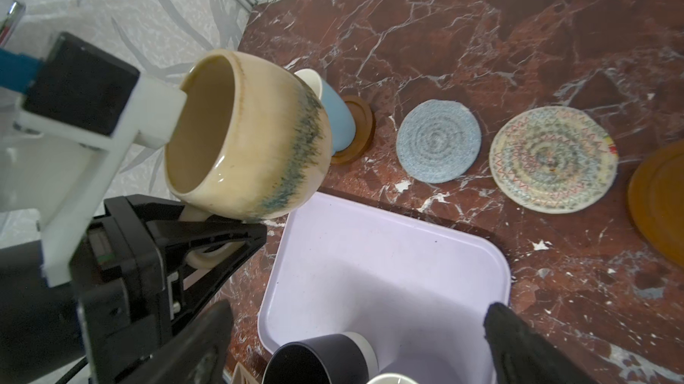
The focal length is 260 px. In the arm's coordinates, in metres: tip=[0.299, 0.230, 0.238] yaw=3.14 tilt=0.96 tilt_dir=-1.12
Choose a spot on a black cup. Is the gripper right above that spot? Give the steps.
Black cup: pixel (294, 374)
Where the gripper would land: (461, 284)
Gap right in the image: about -0.169 m
Gap up in the image: about -0.083 m
Image right, in the arm's axes = (cos(yaw), sin(yaw)) = (cos(3.14), sin(3.14)) = (-1.000, 0.002)
Image up, in the arm's axes = (-sin(yaw), cos(yaw)) = (-0.002, -1.000)
Move = gap right * image right + gap up * image up = -0.169 * (-1.000, 0.002) + (-0.083) * (-0.002, -1.000) = (0.169, 0.083) m
Target = tip + move = (0.299, 0.230) + (0.169, 0.083) = (0.468, 0.313) m
Distance to move = sqrt(0.169^2 + 0.083^2) = 0.188 m
Lined up (within 0.02 m)? 0.188 >= 0.02, so no
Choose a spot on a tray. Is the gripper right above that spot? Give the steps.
Tray: pixel (382, 275)
Where the gripper would land: (461, 284)
Gap right in the image: about -0.092 m
Gap up in the image: about 0.008 m
Image right, in the arm's axes = (cos(yaw), sin(yaw)) = (cos(3.14), sin(3.14)) = (-1.000, 0.002)
Image up, in the arm's axes = (-sin(yaw), cos(yaw)) = (-0.002, -1.000)
Move = gap right * image right + gap up * image up = -0.092 * (-1.000, 0.002) + 0.008 * (-0.002, -1.000) = (0.092, -0.008) m
Target = tip + move = (0.299, 0.230) + (0.092, -0.008) = (0.391, 0.222) m
Distance to move = sqrt(0.092^2 + (-0.008)^2) = 0.092 m
Lined up (within 0.02 m)? 0.092 >= 0.02, so no
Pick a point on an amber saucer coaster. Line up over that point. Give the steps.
Amber saucer coaster: pixel (357, 106)
Where the gripper would land: (461, 284)
Gap right in the image: about -0.118 m
Gap up in the image: about 0.242 m
Image right, in the arm's axes = (cos(yaw), sin(yaw)) = (cos(3.14), sin(3.14)) = (-1.000, 0.002)
Image up, in the arm's axes = (-sin(yaw), cos(yaw)) = (-0.002, -1.000)
Move = gap right * image right + gap up * image up = -0.118 * (-1.000, 0.002) + 0.242 * (-0.002, -1.000) = (0.118, -0.242) m
Target = tip + move = (0.299, 0.230) + (0.118, -0.242) = (0.417, -0.012) m
Distance to move = sqrt(0.118^2 + (-0.242)^2) = 0.269 m
Lined up before the move (within 0.02 m)? 0.269 >= 0.02, so no
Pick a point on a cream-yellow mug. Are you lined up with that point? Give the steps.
Cream-yellow mug: pixel (249, 147)
Where the gripper would land: (461, 284)
Gap right in the image: about -0.053 m
Gap up in the image: about 0.070 m
Image right, in the arm's axes = (cos(yaw), sin(yaw)) = (cos(3.14), sin(3.14)) = (-1.000, 0.002)
Image up, in the arm's axes = (-sin(yaw), cos(yaw)) = (-0.002, -1.000)
Move = gap right * image right + gap up * image up = -0.053 * (-1.000, 0.002) + 0.070 * (-0.002, -1.000) = (0.053, -0.070) m
Target = tip + move = (0.299, 0.230) + (0.053, -0.070) = (0.352, 0.160) m
Distance to move = sqrt(0.053^2 + (-0.070)^2) = 0.088 m
Lined up (within 0.02 m)? 0.088 >= 0.02, so no
